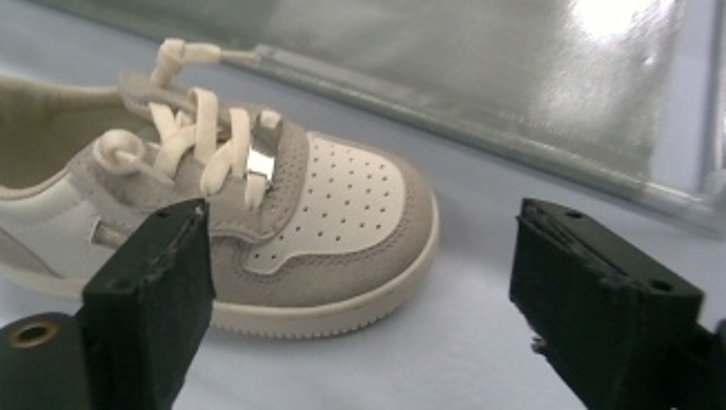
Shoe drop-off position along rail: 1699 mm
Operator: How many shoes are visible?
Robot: There is one shoe visible.
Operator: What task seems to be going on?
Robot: Handling a shoe with a gripper
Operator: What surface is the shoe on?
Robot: It is on a plain, pale bluish-white surface.
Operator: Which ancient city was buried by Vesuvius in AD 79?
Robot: Pompeii was buried when Mount Vesuvius erupted in AD 79.
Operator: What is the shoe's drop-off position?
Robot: The shoe's drop-off position is 1699 mm along the rail.
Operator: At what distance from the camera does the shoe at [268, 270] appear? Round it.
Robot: Roughly 6 inches.
